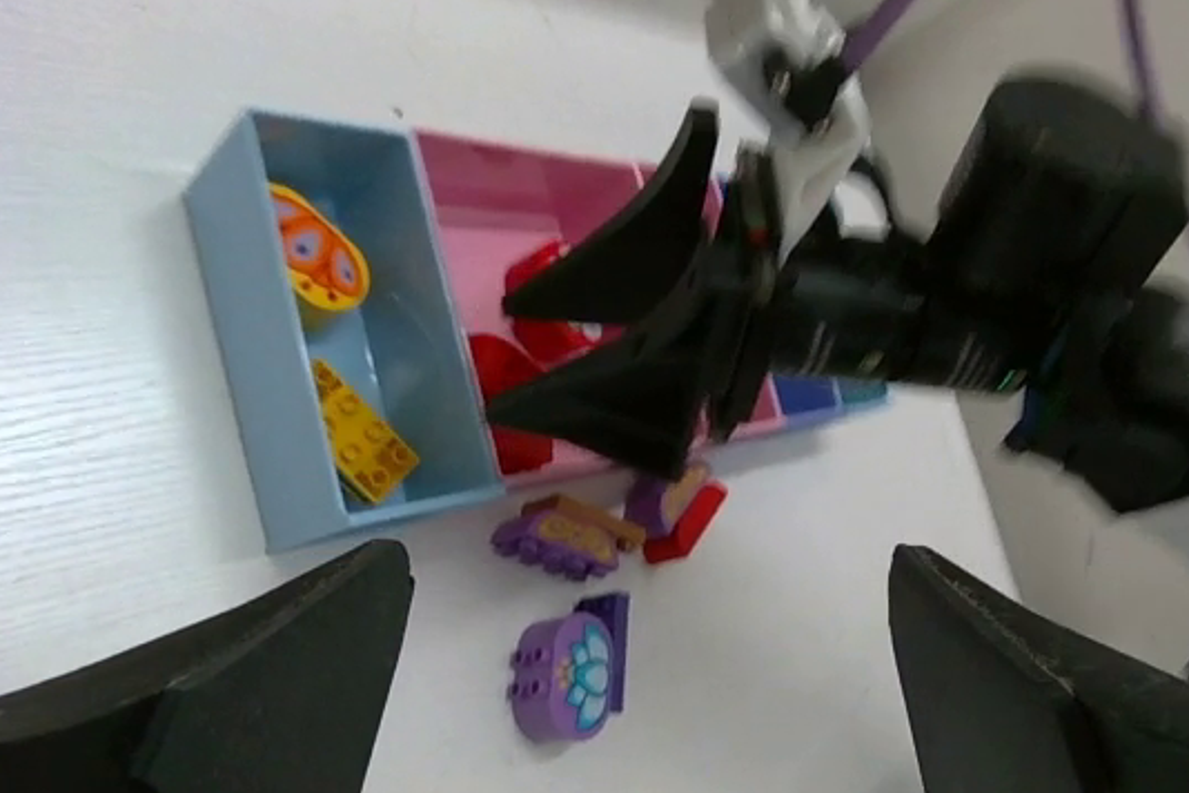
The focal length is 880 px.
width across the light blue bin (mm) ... 98
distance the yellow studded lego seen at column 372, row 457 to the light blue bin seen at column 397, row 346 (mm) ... 56
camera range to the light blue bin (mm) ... 410
